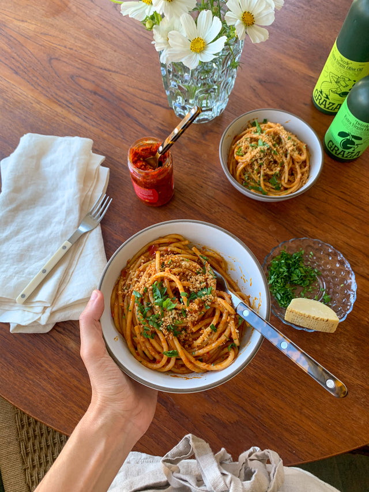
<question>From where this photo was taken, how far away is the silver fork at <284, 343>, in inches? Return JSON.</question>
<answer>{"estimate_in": 20.2}</answer>
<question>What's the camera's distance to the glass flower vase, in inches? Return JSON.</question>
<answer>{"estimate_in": 25.1}</answer>
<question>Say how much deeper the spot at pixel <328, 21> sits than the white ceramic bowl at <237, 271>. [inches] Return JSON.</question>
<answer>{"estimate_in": 6.7}</answer>
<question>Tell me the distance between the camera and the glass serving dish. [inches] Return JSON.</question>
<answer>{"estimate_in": 24.5}</answer>
